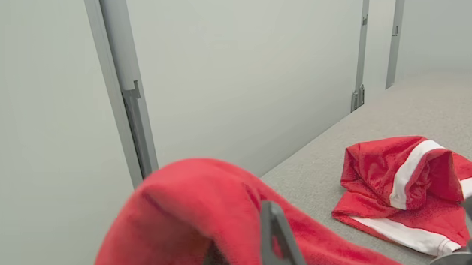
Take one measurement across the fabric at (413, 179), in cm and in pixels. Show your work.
Real span: about 13.2 cm
Opposite edges: (388, 240), (430, 139)
Span in pixels = sqrt((430 - 388)^2 + (240 - 139)^2) = 109 px
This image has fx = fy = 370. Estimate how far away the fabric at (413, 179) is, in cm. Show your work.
Distance = focal length * real span / span in pixels = 370 * 13.2 / 109 = 44.8 cm
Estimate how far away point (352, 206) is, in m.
0.504
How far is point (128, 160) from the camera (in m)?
0.721
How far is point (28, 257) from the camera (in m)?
0.602
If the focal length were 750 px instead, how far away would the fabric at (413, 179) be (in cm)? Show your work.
Distance = focal length * real span / span in pixels = 750 * 13.2 / 109 = 90.8 cm
